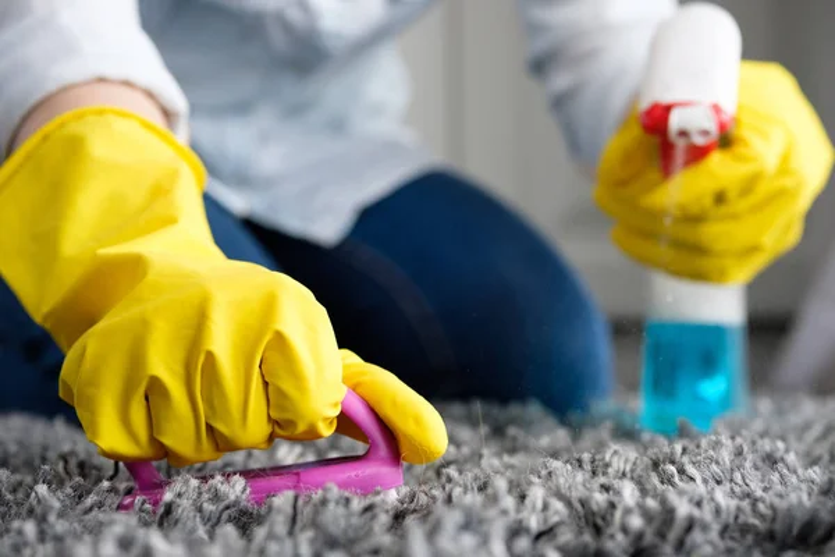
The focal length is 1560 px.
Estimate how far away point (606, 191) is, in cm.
106.4
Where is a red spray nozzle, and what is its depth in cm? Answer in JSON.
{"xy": [685, 131], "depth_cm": 93.4}
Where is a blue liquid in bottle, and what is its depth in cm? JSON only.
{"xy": [692, 373], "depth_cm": 105.8}
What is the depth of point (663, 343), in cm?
106.1
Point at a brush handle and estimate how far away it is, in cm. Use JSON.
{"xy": [351, 411], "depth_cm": 76.2}
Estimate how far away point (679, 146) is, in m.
0.96
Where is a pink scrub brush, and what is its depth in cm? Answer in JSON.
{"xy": [302, 474], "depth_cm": 77.8}
